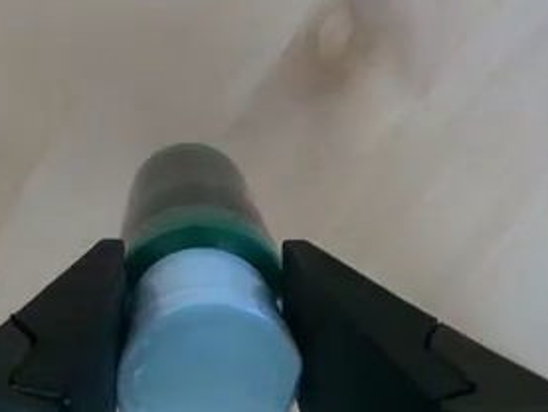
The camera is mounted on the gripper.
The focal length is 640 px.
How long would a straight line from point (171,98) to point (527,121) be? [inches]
~4.6 inches
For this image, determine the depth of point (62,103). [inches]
~7.5 inches
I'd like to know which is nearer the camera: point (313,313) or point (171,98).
point (313,313)
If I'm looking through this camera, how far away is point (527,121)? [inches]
~8.9 inches
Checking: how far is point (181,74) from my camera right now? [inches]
~7.7 inches
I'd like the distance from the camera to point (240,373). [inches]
~3.6 inches
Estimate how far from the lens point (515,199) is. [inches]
~9.4 inches
